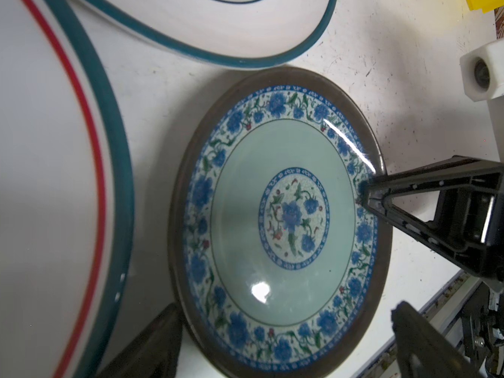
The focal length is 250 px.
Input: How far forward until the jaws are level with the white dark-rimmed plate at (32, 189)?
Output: 0.005m
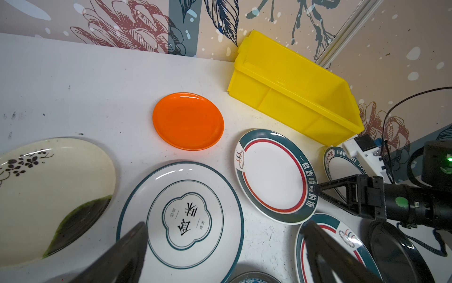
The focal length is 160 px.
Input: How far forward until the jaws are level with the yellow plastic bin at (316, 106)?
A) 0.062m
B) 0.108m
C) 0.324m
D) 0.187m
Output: C) 0.324m
